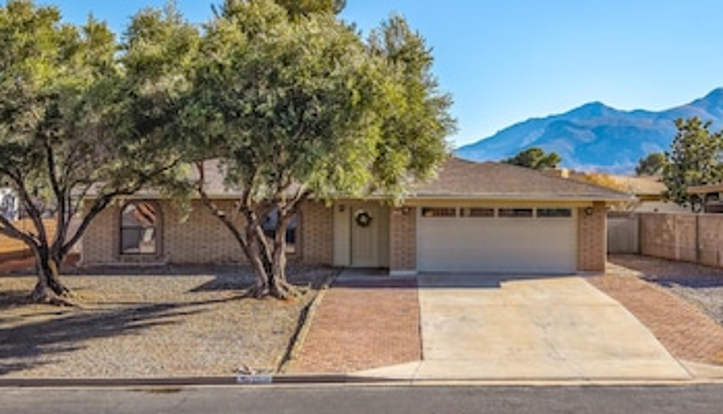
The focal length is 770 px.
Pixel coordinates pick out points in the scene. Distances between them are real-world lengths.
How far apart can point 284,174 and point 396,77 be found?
10.1 ft

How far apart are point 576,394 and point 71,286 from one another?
14015mm

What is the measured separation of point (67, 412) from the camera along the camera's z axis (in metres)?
9.52

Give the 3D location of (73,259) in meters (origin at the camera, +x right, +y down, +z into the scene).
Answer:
(-9.35, 1.71, 24.52)

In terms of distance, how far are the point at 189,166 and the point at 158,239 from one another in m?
8.83

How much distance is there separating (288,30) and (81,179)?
647 centimetres

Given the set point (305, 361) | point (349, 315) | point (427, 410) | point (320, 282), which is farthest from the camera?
point (320, 282)

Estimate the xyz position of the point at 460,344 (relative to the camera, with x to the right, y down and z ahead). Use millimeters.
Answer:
(1717, 2390, 13663)

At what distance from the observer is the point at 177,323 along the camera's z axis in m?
15.0

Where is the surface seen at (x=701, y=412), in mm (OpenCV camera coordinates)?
(4098, 2482, 9696)

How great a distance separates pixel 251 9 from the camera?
15.8m

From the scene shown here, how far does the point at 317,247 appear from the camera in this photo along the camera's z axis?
80.5ft

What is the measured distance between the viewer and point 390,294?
18.7 m

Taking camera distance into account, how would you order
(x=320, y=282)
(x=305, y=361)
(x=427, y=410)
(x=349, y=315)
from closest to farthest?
(x=427, y=410) < (x=305, y=361) < (x=349, y=315) < (x=320, y=282)

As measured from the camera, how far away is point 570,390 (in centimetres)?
1096

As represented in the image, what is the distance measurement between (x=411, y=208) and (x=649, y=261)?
30.4 ft

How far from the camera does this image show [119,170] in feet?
54.9

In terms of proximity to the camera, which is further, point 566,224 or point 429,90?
point 566,224

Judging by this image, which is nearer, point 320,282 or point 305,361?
point 305,361

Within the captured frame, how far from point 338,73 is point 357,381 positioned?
17.9 feet

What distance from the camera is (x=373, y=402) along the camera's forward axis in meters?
10.2

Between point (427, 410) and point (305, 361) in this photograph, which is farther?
point (305, 361)

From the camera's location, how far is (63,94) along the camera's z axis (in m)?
14.3
